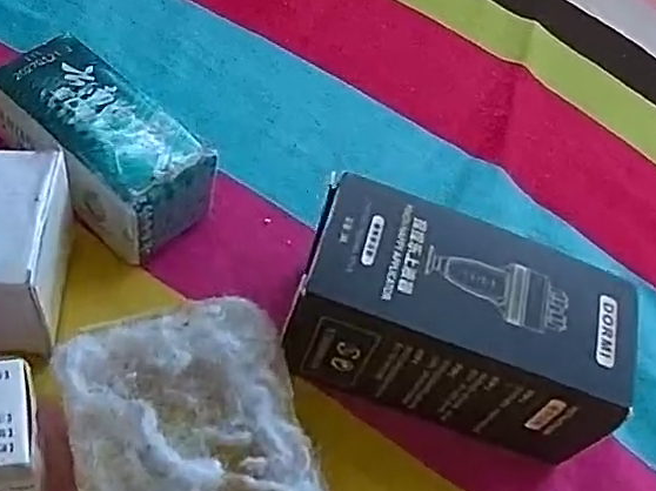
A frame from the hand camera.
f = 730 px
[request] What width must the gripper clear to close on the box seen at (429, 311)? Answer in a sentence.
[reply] The real width of the box seen at (429, 311) is roughly 1.9 in.
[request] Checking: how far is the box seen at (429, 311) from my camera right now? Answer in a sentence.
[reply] By my estimate, the box seen at (429, 311) is 6.0 in from the camera.
